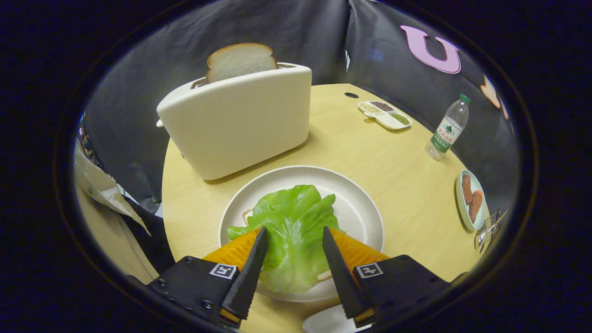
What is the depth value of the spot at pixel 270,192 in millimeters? 201
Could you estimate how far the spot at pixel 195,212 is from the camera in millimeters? 192
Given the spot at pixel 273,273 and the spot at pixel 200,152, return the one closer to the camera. spot at pixel 273,273
